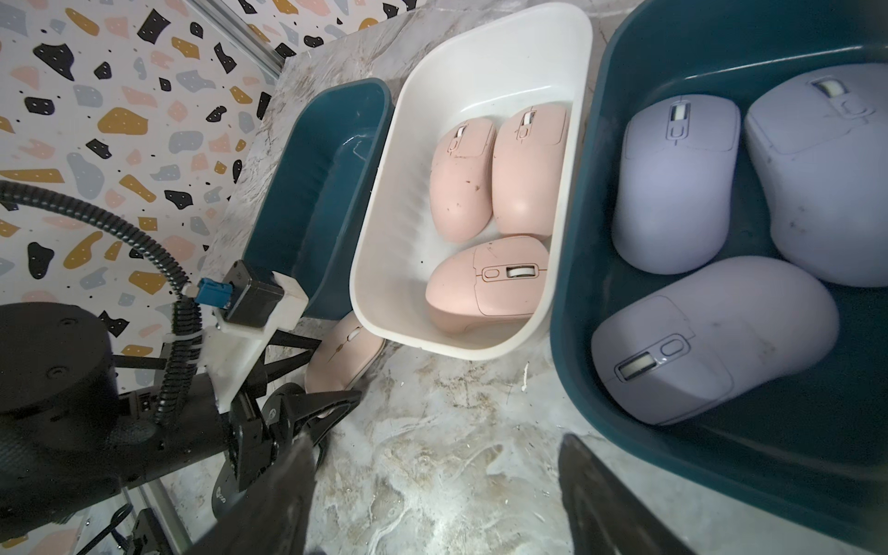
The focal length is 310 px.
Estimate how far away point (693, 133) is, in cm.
17.7
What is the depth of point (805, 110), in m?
0.156
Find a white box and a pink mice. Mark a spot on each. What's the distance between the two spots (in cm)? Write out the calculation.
White box: pixel (513, 64), depth: about 26.6 cm
Pink mice: pixel (485, 286), depth: about 21.9 cm
Offset in the image plane: about 17.9 cm
Depth offset = 26.6 - 21.9 = 4.7 cm
Distance = sqrt(offset in the image plane^2 + depth offset^2) = sqrt(17.9^2 + 4.7^2) = 18.5 cm
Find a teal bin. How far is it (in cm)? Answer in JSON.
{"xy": [791, 447], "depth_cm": 14.9}
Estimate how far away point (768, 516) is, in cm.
14.9
